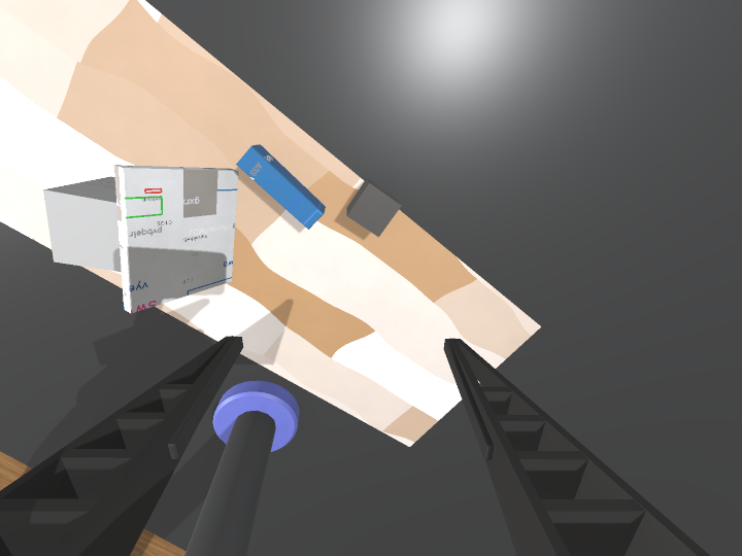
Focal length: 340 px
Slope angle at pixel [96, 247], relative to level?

0°

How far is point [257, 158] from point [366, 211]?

9.2cm

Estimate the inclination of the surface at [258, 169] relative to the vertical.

90°

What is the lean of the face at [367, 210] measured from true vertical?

90°

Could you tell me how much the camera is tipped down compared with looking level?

66°

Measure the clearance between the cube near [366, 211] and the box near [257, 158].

1.8cm

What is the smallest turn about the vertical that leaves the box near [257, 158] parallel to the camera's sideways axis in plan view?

46°

